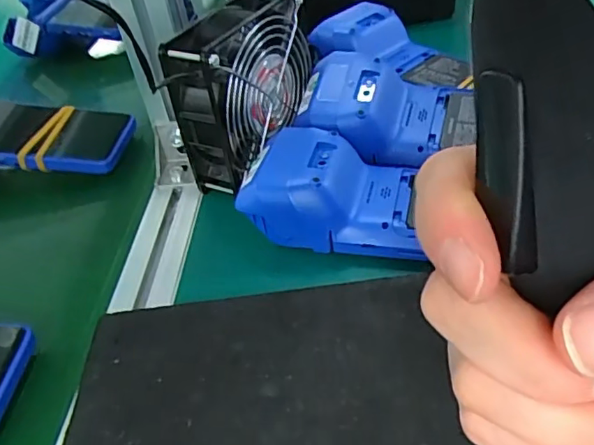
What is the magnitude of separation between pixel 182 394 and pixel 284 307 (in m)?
0.07

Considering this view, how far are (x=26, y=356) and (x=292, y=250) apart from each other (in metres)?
0.17

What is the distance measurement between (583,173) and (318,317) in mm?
220

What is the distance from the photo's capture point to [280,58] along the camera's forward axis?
1.310 ft

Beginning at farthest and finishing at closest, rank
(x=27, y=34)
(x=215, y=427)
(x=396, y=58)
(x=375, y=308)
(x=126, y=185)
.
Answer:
(x=27, y=34)
(x=396, y=58)
(x=126, y=185)
(x=375, y=308)
(x=215, y=427)

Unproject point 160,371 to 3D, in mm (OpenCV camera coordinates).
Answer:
(-72, 79, 294)

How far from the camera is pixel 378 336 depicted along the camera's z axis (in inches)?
11.64

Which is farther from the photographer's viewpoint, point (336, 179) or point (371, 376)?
point (336, 179)

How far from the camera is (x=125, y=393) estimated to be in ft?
0.94

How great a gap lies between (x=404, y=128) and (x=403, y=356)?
0.19m

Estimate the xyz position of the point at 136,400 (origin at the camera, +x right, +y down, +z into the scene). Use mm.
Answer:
(-81, 90, 283)

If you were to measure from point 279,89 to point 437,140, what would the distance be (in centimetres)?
12.2

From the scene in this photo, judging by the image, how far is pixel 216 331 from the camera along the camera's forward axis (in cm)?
31.1

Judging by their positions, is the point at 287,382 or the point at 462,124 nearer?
the point at 287,382

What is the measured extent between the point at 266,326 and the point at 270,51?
0.19 m

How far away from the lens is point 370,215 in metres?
0.35

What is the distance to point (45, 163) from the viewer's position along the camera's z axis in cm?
44.8

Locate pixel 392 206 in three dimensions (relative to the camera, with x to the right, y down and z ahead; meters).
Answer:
(0.061, -0.010, 0.355)

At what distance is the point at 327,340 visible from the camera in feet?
0.97

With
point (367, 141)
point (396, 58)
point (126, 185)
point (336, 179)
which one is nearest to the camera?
point (336, 179)

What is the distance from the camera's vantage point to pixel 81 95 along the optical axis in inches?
27.84

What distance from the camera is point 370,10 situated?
20.47 inches

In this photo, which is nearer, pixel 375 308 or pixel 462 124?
pixel 375 308
